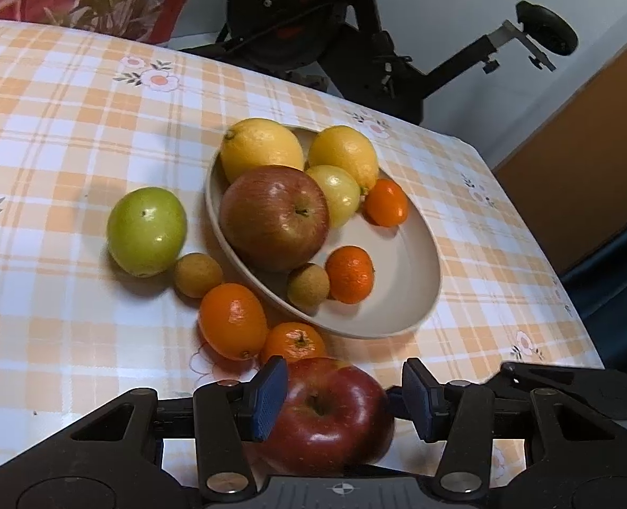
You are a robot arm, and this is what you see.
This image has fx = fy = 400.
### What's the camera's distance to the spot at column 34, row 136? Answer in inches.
8.6 inches

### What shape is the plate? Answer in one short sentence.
The plate is round.

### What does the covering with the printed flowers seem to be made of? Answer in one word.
Fabric

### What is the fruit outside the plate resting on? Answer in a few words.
A table with a checked tablecloth

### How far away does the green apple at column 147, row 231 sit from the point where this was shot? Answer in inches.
7.3 inches

